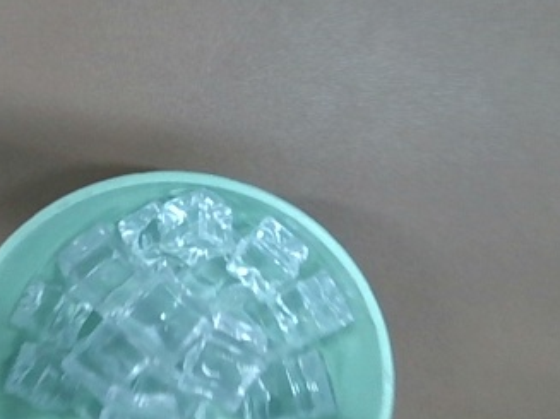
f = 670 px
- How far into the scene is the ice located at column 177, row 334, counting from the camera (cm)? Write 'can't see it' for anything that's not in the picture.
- 21.8 cm
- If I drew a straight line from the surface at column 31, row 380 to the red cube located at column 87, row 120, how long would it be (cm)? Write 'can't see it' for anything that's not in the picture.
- can't see it
